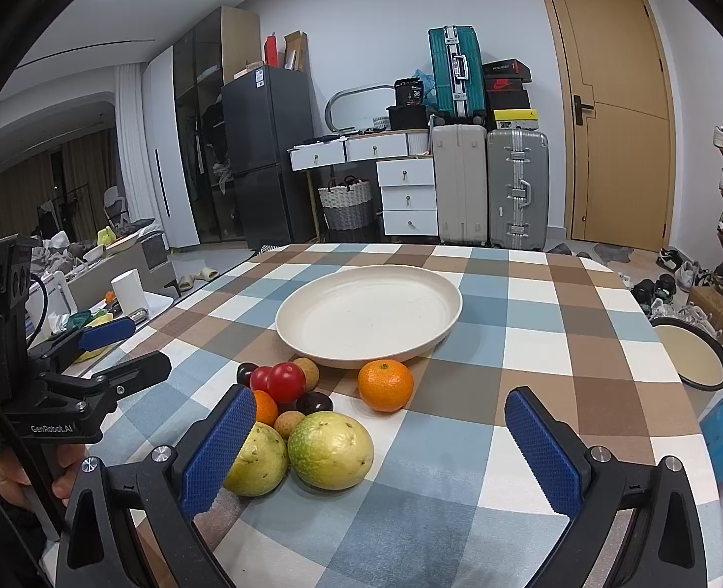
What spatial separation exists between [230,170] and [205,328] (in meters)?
2.175

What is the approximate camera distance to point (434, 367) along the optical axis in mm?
246

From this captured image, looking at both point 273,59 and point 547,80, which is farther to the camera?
point 273,59

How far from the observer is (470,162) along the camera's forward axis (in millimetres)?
1427

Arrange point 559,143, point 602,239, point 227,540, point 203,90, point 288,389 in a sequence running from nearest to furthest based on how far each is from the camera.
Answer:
point 227,540 < point 288,389 < point 559,143 < point 602,239 < point 203,90

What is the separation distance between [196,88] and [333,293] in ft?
8.776

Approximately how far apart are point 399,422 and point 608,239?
2.258 metres

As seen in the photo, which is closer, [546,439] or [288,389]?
[546,439]

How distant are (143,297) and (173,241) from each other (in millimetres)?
2592

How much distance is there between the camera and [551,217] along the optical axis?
1.741m

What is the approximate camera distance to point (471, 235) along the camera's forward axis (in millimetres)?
1619

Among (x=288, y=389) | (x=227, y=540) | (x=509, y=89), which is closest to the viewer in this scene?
(x=227, y=540)

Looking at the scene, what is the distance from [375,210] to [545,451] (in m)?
1.961

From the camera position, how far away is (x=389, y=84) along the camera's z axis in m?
1.695

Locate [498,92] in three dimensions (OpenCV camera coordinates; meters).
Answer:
(0.738, -1.136, 1.274)

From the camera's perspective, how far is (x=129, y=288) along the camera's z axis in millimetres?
628

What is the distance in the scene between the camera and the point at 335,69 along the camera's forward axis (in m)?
1.785

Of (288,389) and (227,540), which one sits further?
(288,389)

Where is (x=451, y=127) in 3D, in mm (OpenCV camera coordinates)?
(464, -892, 1379)

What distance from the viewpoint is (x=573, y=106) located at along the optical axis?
1310 mm

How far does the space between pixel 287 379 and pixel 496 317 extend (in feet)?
0.725

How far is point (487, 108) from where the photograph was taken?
4.422 feet

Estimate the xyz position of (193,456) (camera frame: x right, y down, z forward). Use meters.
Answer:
(-0.048, 0.044, 0.065)
